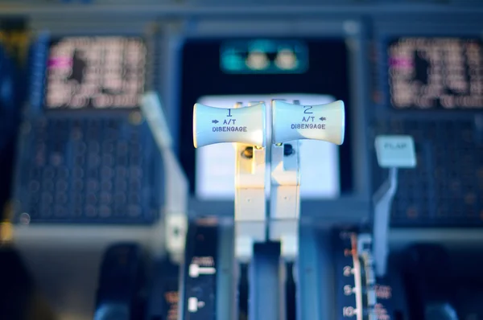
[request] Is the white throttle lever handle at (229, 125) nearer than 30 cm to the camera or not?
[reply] No
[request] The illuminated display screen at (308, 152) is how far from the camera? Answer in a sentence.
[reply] Measured from the camera, the illuminated display screen at (308, 152) is 82.2 cm away.
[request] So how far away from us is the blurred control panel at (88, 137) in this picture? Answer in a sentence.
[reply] The depth at the blurred control panel at (88, 137) is 82.7 cm.
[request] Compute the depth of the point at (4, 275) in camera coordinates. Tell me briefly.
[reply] The point at (4, 275) sits 81.6 cm from the camera.
